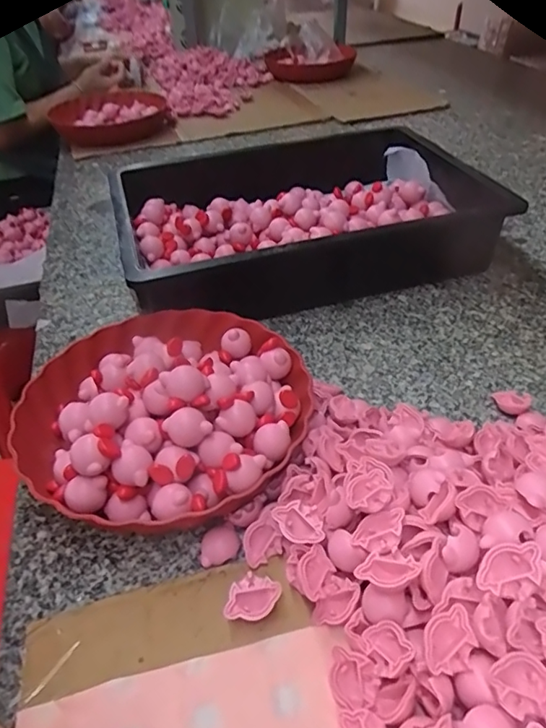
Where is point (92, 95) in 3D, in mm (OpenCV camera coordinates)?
(-373, -553, 1102)

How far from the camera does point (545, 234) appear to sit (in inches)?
27.69

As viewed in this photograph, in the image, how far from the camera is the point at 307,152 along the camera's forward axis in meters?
0.765

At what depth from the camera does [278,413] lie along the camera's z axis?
44.0 centimetres

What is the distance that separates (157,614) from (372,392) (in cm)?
26.8

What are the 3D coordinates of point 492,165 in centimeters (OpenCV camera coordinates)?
(36.2, -32.9, 88.4)

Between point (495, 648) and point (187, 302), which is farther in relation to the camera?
point (187, 302)

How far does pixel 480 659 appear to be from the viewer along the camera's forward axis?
0.942 ft

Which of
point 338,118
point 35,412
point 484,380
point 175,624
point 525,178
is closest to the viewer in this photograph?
point 175,624

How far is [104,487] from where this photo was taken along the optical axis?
381 millimetres

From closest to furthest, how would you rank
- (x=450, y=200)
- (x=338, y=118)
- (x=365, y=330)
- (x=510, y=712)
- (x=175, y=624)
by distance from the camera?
(x=510, y=712)
(x=175, y=624)
(x=365, y=330)
(x=450, y=200)
(x=338, y=118)

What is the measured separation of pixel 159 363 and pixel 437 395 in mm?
255

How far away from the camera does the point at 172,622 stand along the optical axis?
0.346 metres

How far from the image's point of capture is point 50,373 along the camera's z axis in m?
0.469

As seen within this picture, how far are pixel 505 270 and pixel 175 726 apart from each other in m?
0.577

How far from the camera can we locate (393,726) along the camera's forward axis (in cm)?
28.4

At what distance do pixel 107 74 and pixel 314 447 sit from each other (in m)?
1.063

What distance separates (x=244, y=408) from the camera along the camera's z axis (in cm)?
41.3

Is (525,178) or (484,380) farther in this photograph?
(525,178)

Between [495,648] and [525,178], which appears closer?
[495,648]

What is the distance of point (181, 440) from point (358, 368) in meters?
0.212

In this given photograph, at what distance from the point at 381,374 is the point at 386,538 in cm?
21.9

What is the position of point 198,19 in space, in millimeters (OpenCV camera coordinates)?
(-184, -857, 1332)
